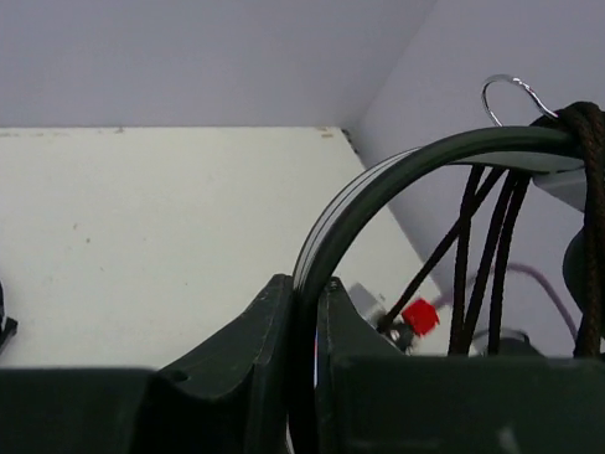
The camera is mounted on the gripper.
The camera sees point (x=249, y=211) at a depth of 78.2 cm.
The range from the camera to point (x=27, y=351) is 53.0 cm.
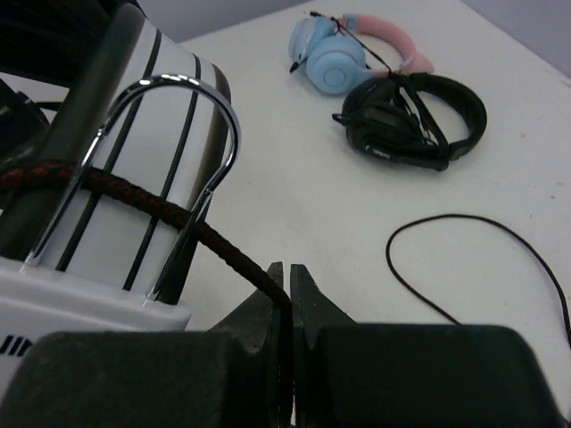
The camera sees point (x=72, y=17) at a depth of 12.0 cm.
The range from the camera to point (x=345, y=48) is 50.0 cm.
